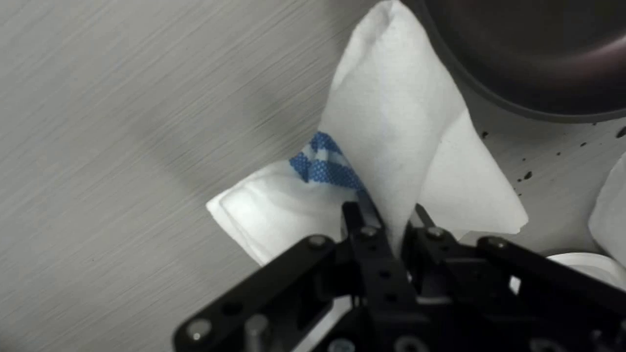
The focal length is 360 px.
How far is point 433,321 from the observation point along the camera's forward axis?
0.083 metres

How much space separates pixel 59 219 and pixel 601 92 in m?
0.443

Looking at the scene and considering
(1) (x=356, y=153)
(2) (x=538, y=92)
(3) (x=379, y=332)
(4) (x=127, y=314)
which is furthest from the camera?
(4) (x=127, y=314)

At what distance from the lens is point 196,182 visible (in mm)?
316

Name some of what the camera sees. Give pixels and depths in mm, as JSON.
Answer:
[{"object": "towel", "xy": [386, 108], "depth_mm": 140}]

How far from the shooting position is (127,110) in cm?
28.2

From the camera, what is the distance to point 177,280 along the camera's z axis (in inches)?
14.28

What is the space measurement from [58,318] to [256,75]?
0.325m

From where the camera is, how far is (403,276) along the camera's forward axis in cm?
9.8

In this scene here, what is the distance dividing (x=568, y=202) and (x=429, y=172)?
27.2 centimetres

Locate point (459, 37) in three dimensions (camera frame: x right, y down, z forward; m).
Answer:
(0.101, -0.098, 0.250)

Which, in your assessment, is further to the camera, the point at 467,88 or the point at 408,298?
the point at 467,88

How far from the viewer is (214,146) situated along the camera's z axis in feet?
0.992

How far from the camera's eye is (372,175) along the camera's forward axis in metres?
0.149

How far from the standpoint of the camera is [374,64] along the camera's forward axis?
0.139m

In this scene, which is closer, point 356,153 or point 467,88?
point 356,153

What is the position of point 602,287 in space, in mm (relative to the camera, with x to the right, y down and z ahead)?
(83, 32, 103)

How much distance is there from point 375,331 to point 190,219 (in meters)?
0.283
